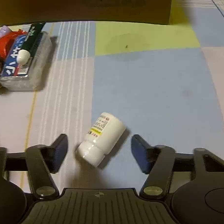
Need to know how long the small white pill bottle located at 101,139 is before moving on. 1.8 in.
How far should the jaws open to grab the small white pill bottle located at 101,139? 1.1 in.
